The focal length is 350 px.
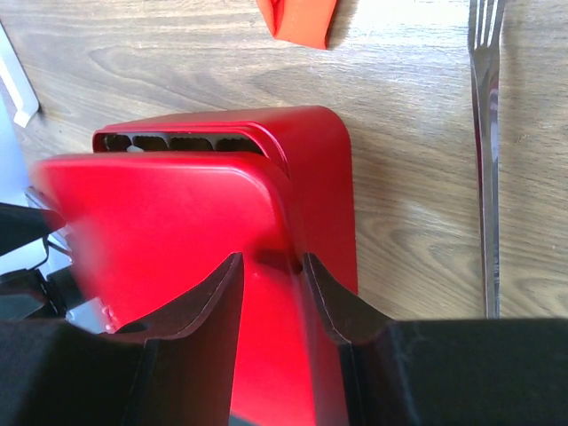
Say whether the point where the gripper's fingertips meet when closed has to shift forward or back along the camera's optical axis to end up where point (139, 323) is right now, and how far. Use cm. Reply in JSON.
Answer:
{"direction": "back", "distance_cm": 7.2}

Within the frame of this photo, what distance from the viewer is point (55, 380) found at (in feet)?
0.115

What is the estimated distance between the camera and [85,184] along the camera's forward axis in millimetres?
194

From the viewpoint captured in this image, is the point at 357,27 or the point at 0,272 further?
the point at 0,272

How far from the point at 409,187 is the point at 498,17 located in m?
0.078

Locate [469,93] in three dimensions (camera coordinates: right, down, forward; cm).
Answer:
(7.5, -5.0, 14.1)

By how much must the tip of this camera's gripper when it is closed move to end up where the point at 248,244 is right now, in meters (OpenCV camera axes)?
(-0.010, -0.007, -0.001)

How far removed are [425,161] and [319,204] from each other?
5.3cm

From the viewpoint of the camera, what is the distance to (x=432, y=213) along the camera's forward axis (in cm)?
16.9

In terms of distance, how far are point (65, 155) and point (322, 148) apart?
15.8 cm

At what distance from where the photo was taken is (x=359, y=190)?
19.1cm

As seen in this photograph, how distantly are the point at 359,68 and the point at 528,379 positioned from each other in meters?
0.161

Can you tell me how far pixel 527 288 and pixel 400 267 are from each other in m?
0.059

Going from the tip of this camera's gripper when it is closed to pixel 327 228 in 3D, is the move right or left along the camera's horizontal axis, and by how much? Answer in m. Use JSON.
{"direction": "right", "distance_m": 0.027}

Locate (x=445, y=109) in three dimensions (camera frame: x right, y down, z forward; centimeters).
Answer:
(6.8, -4.5, 14.9)

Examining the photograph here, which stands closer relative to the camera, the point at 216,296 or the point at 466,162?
the point at 216,296

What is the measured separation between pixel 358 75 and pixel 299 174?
0.061 meters

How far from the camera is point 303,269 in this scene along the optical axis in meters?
0.140

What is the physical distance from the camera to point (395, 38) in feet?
0.497

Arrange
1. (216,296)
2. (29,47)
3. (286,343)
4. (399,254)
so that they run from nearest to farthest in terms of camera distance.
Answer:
(216,296) → (286,343) → (399,254) → (29,47)

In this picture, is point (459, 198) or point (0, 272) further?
point (0, 272)

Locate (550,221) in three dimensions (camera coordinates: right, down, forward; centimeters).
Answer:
(10.6, 0.3, 13.8)

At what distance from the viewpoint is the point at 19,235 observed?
236 mm

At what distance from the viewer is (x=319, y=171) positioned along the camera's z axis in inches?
6.42

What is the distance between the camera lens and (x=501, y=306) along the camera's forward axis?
0.534ft

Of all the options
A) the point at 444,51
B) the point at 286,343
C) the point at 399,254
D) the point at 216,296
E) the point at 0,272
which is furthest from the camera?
the point at 0,272

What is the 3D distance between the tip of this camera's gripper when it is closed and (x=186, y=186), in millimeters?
49
